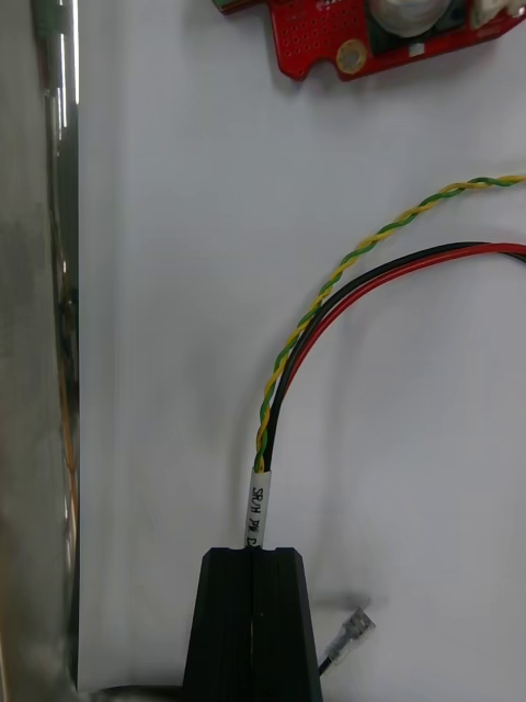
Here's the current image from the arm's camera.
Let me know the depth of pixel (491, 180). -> 3.8 inches
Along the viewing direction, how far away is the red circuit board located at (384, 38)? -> 3.2 inches
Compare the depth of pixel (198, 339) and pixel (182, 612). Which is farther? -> pixel (182, 612)
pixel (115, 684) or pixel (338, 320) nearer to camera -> pixel (338, 320)
